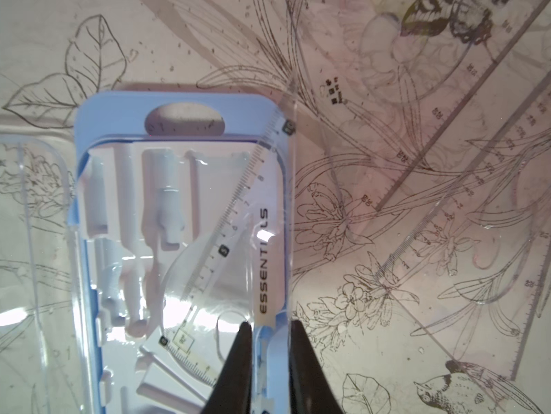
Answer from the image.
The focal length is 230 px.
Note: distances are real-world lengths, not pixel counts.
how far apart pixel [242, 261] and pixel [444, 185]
Approximately 0.137 metres.
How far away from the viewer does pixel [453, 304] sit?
Approximately 0.162 metres.
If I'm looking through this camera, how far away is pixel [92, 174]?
Approximately 0.111 metres.
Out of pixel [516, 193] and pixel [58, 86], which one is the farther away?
Pixel [516, 193].
